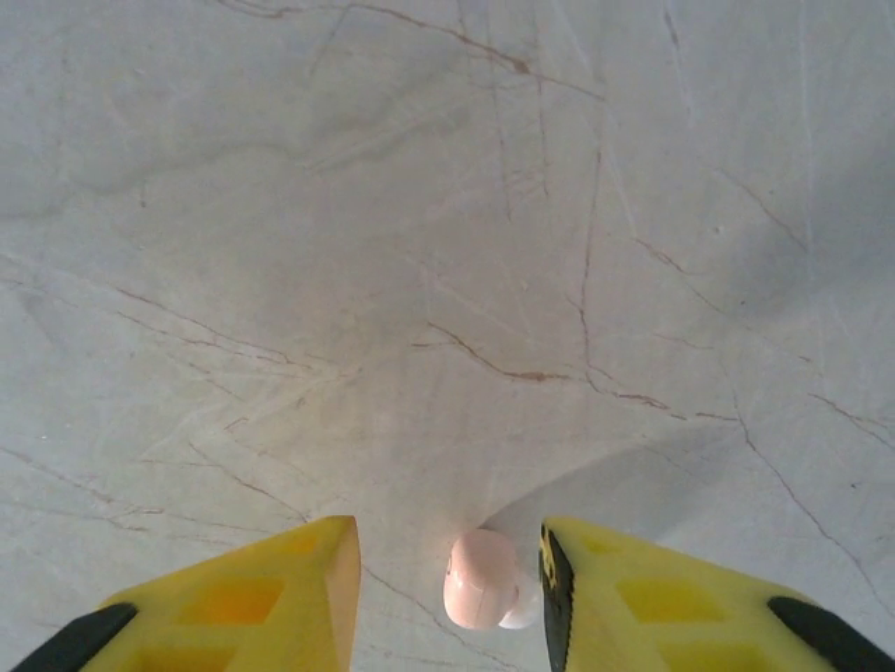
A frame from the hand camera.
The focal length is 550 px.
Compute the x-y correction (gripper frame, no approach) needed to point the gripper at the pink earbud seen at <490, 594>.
Right 0.3 in / down 1.0 in
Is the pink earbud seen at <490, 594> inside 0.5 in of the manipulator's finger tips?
No
